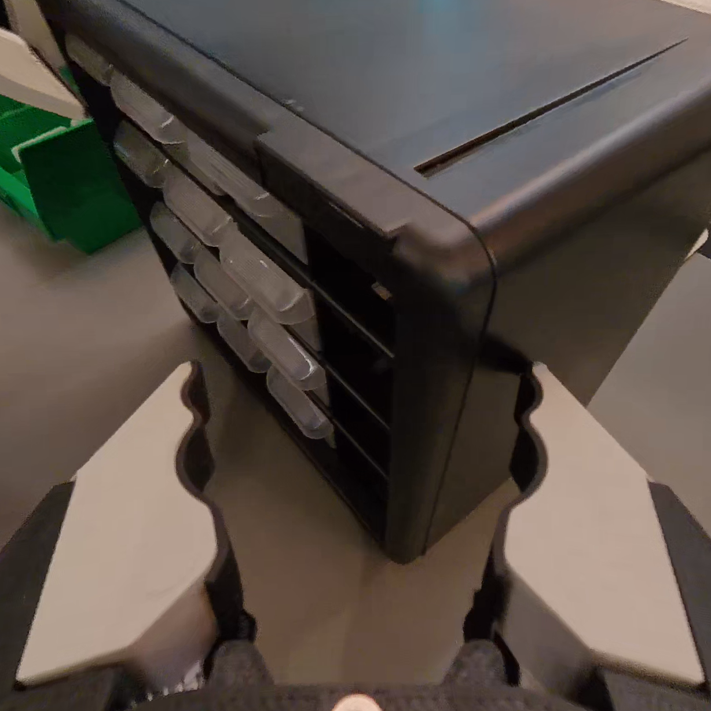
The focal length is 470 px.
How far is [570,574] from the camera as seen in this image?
6.6cm

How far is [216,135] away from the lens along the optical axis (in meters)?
0.15

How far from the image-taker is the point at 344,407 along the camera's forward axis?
20.2cm

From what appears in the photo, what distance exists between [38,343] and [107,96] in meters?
0.23

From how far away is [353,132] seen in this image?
0.417ft

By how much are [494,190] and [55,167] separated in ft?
1.29

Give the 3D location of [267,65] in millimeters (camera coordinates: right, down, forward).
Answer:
(-26, -86, 151)

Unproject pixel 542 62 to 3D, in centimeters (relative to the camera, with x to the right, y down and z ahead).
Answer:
(5.5, -8.5, 14.7)

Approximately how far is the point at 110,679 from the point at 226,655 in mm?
14

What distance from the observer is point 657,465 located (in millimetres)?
289

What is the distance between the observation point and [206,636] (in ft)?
0.22

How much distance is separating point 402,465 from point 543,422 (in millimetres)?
71

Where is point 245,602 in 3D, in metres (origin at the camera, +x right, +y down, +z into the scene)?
(-0.060, 0.138, 0.245)

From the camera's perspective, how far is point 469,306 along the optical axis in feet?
0.34

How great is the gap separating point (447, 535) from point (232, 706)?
23.9 centimetres

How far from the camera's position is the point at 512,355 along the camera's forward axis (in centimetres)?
13.6

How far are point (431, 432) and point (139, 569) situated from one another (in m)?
0.09

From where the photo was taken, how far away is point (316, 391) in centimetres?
21.2
